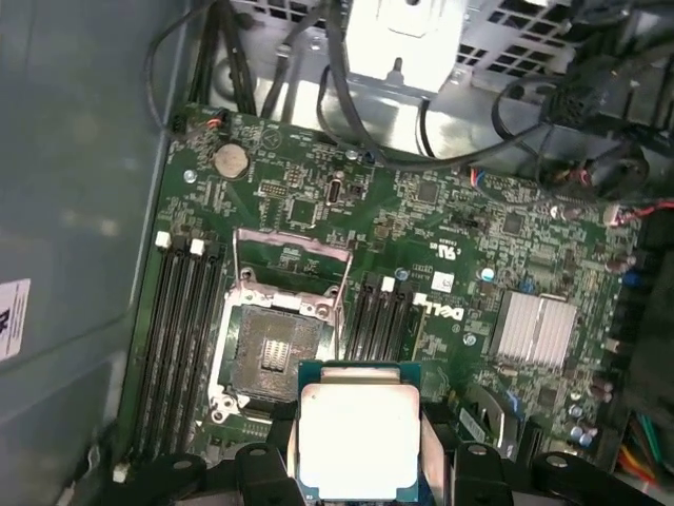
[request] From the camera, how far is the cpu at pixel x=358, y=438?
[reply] 14.3 centimetres
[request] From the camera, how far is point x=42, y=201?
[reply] 15.4 centimetres
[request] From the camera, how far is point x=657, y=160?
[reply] 27.0 centimetres
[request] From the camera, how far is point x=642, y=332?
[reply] 24.6 centimetres
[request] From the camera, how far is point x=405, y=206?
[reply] 26.6 centimetres
